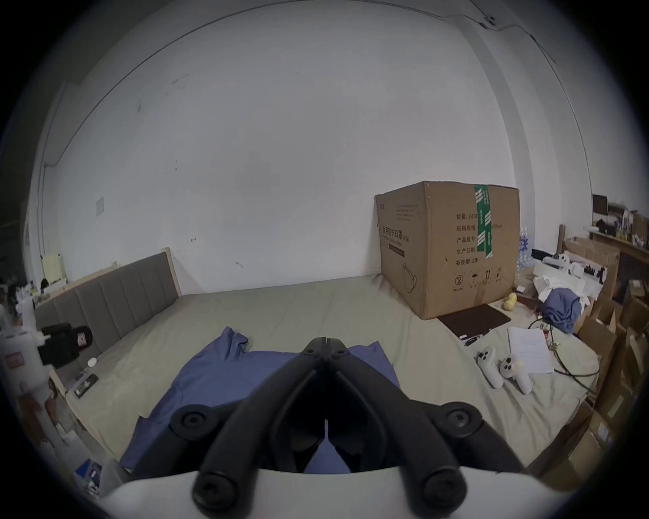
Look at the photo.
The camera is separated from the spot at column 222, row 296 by 110 centimetres.
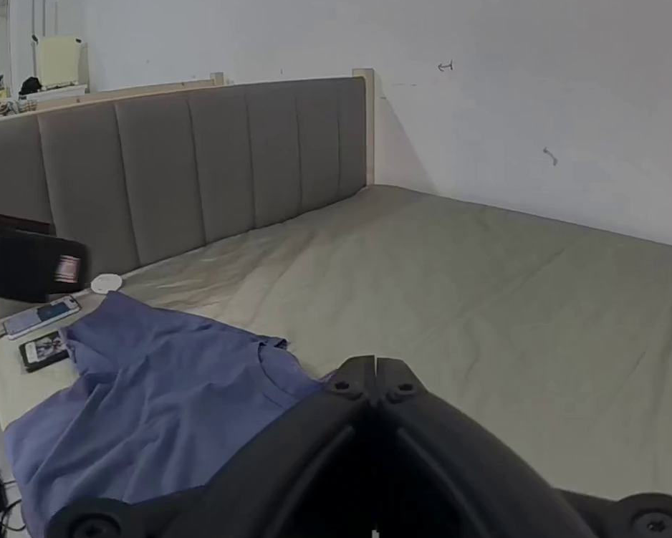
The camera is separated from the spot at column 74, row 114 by 60 centimetres.
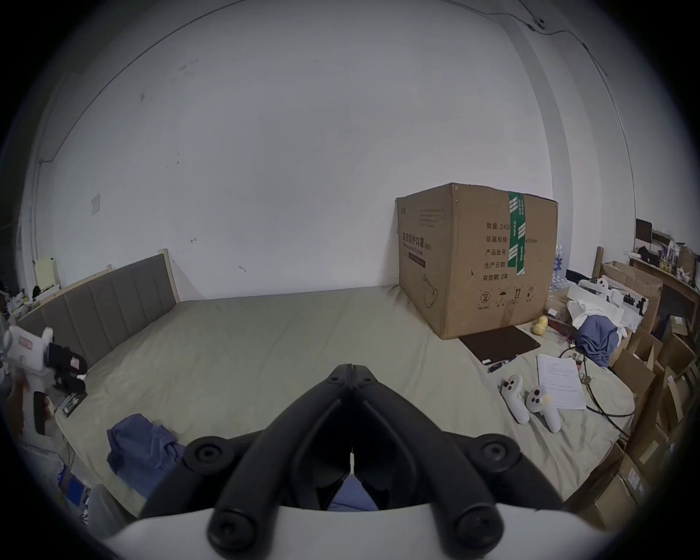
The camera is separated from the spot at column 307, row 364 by 56 centimetres.
